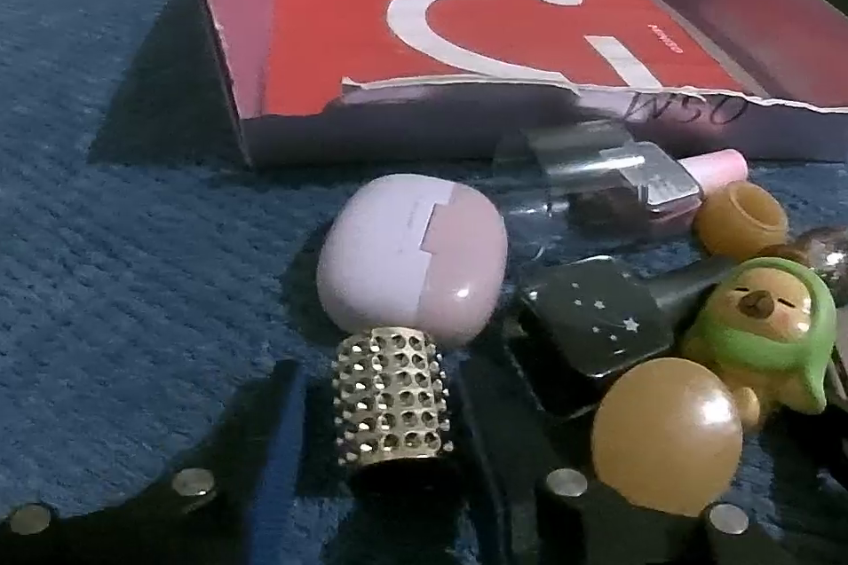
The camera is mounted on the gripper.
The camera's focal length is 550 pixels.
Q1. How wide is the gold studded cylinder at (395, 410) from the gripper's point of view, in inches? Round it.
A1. Somewhere near 1 inch.

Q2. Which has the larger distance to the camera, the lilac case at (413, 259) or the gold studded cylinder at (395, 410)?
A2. The lilac case, I'd say.

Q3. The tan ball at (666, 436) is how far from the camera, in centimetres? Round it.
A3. 10 centimetres or so.

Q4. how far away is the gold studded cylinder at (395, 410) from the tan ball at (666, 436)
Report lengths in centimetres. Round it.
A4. My estimate is 6 centimetres.

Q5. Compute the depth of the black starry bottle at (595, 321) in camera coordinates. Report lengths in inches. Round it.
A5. About 5 inches.

